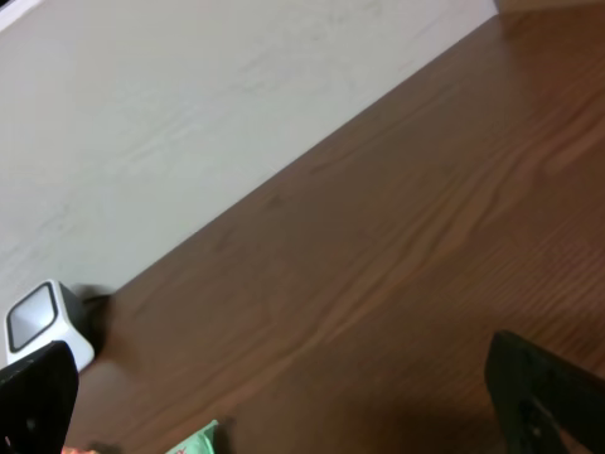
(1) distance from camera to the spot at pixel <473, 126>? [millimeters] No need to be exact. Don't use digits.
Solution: four hundred forty-three millimetres
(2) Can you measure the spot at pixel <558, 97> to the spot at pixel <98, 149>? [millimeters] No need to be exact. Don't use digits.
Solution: five hundred thirty-six millimetres
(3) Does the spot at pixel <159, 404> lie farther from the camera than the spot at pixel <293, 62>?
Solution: no
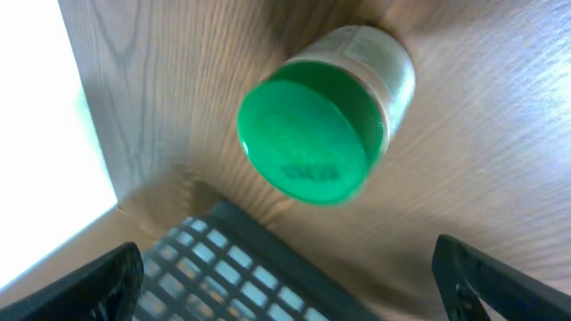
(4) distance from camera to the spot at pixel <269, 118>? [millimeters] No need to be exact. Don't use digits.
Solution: one hundred twenty-six millimetres
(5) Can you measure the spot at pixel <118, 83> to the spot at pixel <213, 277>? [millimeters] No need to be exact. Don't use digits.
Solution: two hundred sixty-two millimetres
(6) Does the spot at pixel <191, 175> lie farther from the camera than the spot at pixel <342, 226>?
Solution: yes
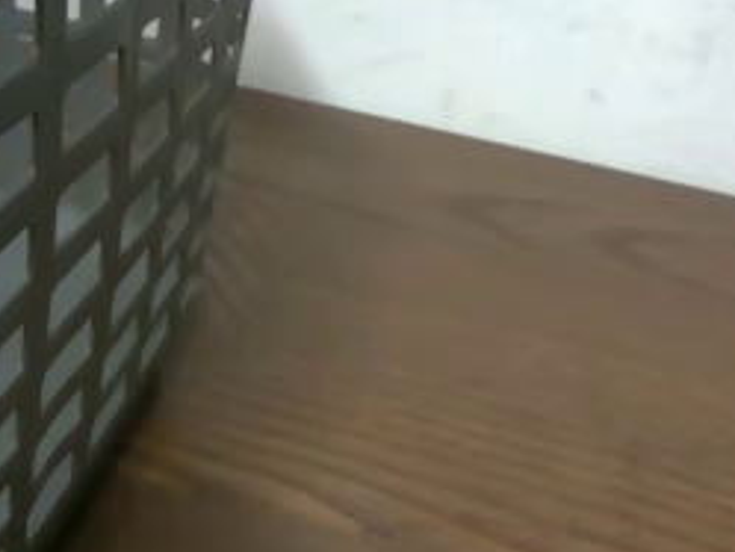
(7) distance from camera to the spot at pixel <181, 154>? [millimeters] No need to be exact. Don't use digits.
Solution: two hundred fifty-three millimetres
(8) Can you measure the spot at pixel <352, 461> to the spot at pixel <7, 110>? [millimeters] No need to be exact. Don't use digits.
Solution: two hundred thirty-seven millimetres
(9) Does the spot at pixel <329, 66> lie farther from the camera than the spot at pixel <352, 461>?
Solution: yes
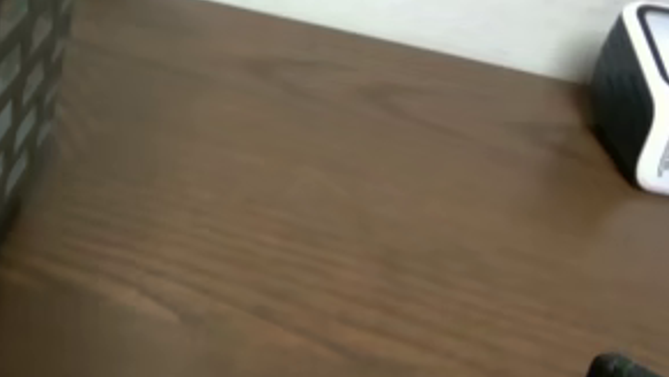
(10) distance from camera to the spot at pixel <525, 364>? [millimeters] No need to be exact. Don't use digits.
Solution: three hundred sixty-three millimetres
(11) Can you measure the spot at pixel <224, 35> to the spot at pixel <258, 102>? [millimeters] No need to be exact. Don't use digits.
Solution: ninety-six millimetres
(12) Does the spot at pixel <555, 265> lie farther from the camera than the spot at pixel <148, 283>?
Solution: yes
